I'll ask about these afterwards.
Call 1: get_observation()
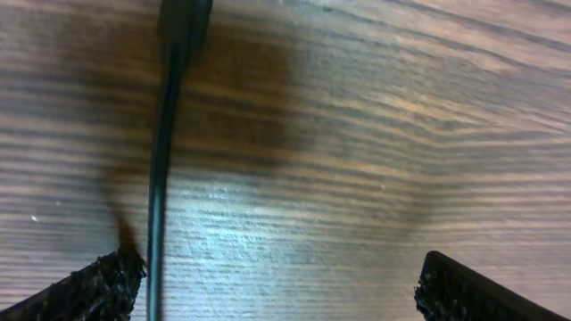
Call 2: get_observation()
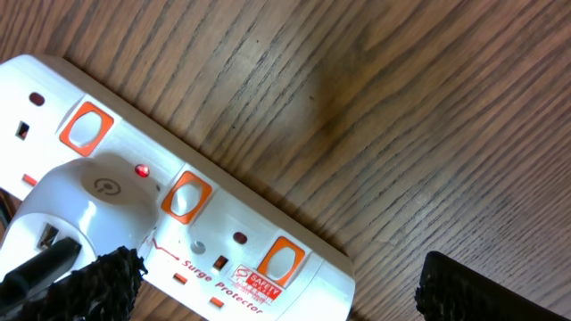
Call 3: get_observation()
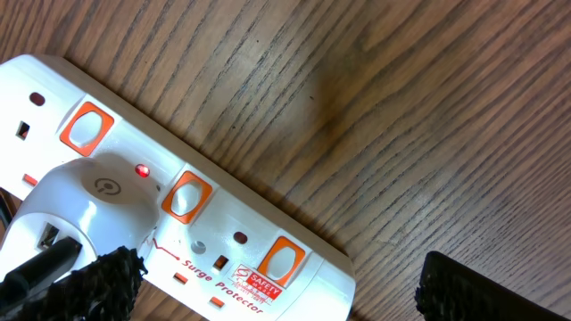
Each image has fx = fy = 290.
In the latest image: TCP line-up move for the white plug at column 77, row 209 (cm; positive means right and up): -7.3, 1.2
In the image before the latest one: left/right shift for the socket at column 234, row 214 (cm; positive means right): -2.3
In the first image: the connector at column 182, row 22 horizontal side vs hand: left
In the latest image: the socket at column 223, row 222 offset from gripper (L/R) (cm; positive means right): -2.8
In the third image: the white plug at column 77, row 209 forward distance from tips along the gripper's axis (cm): 1.3
